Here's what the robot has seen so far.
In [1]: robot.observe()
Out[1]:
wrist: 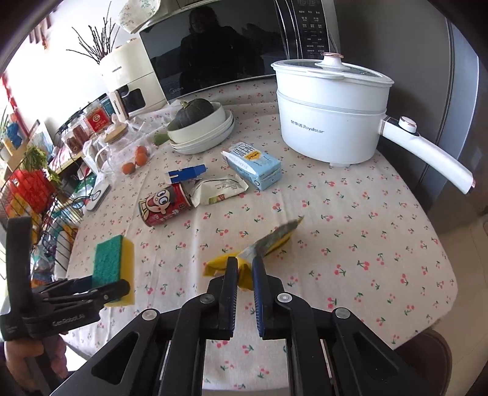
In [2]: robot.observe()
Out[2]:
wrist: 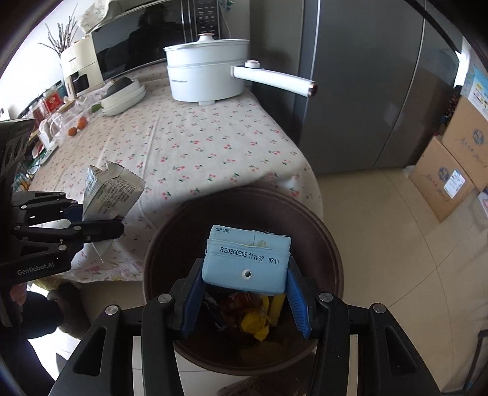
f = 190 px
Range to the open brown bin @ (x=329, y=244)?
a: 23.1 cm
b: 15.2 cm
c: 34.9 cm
a
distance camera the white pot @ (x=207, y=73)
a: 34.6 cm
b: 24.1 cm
a
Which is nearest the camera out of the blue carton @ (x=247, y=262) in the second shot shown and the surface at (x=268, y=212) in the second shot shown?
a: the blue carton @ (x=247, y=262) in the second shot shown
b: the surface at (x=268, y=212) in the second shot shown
a
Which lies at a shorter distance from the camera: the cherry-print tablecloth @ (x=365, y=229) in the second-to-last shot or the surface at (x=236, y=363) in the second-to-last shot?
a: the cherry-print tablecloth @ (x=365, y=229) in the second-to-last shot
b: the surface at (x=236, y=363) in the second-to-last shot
b
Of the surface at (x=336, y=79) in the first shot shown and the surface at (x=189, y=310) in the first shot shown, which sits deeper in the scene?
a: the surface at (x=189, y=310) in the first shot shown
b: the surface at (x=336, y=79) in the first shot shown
b
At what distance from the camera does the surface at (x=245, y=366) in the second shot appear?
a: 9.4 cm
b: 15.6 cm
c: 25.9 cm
b
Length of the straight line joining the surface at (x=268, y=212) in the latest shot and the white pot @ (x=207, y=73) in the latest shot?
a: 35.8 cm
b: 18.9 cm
a
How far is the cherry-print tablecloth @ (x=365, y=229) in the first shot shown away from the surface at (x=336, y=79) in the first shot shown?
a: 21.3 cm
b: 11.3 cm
a
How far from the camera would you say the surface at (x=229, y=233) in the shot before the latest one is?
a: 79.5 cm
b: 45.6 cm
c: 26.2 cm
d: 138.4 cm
c
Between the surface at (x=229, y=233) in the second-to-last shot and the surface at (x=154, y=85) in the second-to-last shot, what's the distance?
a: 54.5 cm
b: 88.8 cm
a
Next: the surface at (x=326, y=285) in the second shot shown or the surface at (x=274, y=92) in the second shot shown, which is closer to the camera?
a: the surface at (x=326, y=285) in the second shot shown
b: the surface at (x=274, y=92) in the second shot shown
a
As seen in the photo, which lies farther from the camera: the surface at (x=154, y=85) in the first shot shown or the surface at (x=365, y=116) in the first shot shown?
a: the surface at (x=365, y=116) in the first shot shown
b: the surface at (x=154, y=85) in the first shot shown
b
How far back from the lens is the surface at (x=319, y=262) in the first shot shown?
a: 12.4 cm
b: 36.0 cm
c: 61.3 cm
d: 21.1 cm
d
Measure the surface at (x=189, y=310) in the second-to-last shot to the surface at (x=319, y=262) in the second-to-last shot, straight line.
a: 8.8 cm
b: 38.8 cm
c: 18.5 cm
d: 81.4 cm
c
